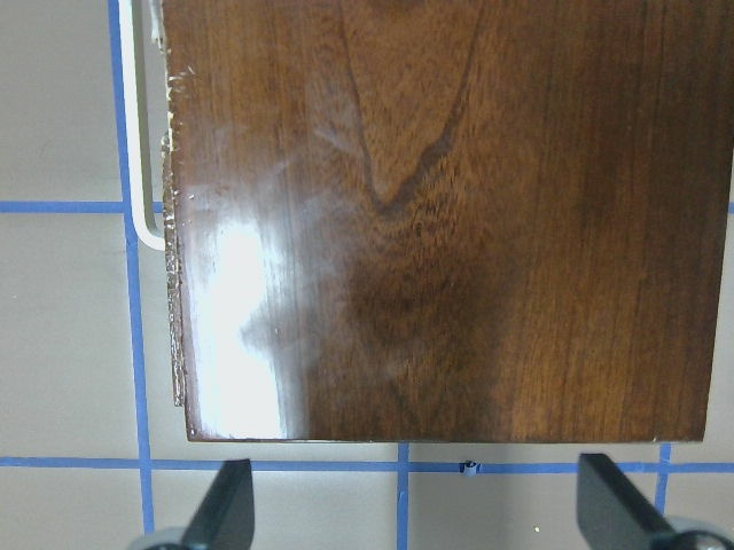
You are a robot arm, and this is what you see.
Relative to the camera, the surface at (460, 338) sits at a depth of 0.256 meters.
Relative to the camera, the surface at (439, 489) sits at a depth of 0.497 meters.
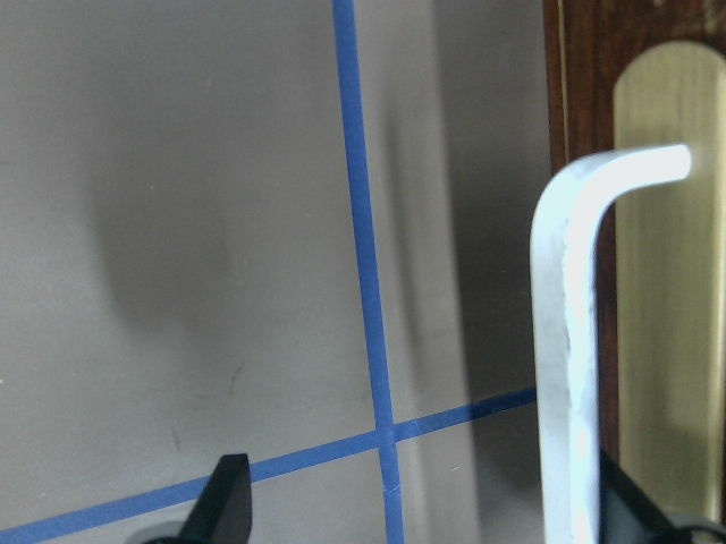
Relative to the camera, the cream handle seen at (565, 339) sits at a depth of 0.125 meters.
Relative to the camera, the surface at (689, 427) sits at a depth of 0.137 meters.
